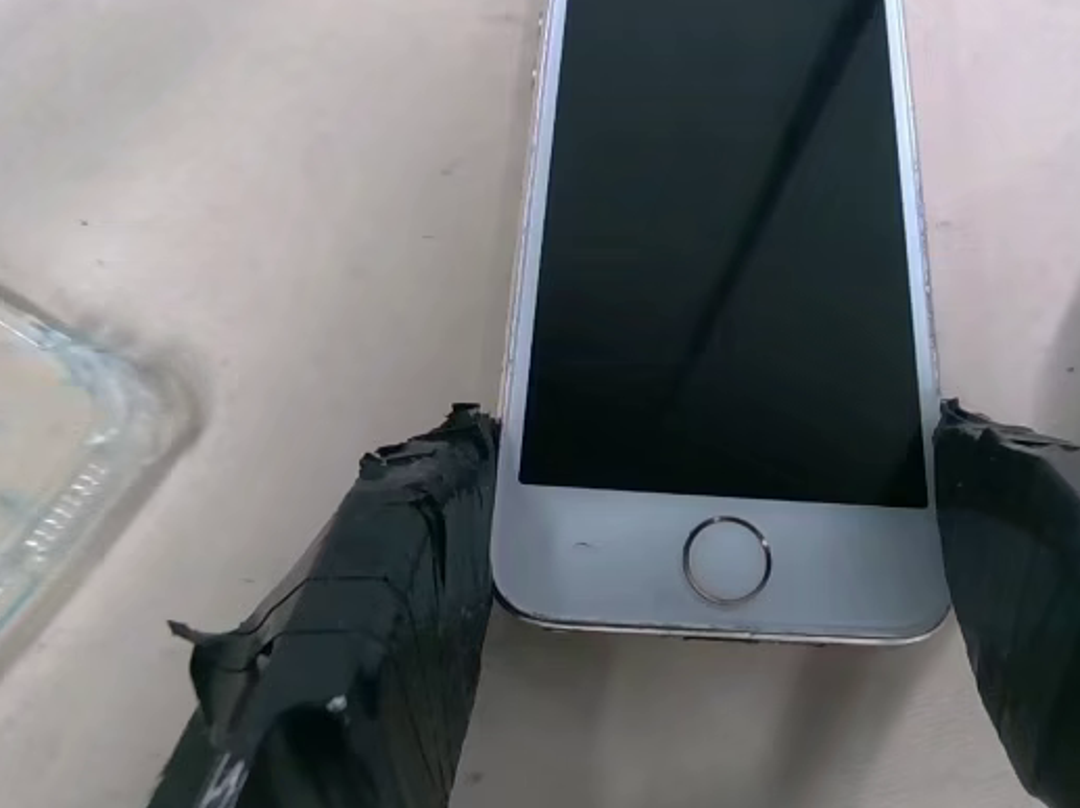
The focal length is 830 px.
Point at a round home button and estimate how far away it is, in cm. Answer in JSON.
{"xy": [725, 558], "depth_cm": 9.5}
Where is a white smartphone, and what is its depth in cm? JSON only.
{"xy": [767, 349], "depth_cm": 10.6}
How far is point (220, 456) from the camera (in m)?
0.104
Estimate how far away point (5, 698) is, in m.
0.093
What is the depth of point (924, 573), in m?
0.096
